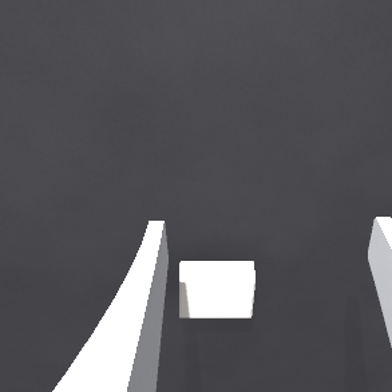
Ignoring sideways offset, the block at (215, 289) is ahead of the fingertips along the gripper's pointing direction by 2.5 cm.
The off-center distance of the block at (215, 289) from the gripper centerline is 1.8 cm to the left.
